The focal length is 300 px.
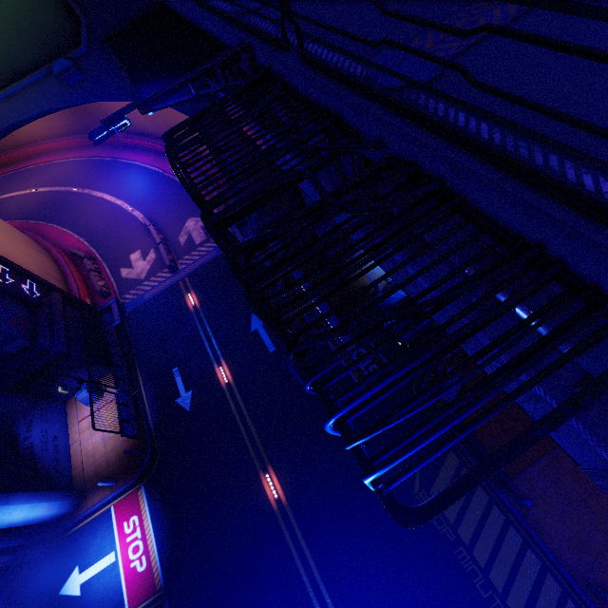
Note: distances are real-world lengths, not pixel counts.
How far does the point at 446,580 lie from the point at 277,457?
7698 millimetres

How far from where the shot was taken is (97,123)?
3269 centimetres

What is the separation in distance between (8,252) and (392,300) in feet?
76.7

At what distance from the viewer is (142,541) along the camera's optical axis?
1412 cm

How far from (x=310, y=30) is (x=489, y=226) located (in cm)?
493

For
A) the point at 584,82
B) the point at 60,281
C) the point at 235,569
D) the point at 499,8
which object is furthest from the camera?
the point at 60,281

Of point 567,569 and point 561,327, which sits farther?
point 567,569

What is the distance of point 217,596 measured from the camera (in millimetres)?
12422

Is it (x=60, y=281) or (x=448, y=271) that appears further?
(x=60, y=281)

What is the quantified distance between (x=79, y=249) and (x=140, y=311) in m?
10.9

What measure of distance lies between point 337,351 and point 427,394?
0.76 meters

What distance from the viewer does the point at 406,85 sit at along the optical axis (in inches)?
146

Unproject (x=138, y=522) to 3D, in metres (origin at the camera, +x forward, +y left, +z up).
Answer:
(14.55, 7.93, -10.48)

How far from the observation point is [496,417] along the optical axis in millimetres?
12727

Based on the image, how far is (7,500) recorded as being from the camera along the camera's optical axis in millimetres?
12789

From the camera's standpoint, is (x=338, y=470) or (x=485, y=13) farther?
(x=338, y=470)

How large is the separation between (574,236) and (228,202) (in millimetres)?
24561

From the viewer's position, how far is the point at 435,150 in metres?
2.91

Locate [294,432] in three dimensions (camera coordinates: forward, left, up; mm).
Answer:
(14695, 482, -6223)

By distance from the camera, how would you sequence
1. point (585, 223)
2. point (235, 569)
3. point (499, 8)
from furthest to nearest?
point (235, 569), point (499, 8), point (585, 223)

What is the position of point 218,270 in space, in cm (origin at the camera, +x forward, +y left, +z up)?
(2111, 590, 234)

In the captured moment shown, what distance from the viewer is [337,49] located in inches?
143

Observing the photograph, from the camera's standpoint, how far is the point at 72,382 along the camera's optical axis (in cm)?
1803
